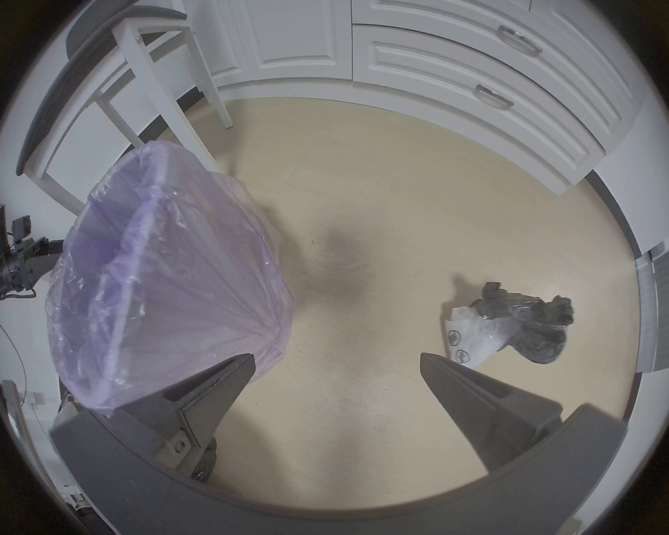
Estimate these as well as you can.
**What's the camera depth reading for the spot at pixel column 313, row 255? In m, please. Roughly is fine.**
0.32

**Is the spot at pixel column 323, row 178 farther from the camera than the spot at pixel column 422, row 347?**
yep

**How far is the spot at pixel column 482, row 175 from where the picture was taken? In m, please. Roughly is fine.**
0.36

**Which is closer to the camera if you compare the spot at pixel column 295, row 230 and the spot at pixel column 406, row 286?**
spot at pixel column 406, row 286

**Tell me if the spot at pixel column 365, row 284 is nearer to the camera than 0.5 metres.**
yep

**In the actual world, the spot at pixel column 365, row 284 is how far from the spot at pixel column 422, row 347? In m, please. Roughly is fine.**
0.14

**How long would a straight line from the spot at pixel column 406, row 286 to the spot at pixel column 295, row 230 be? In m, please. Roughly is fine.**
0.22

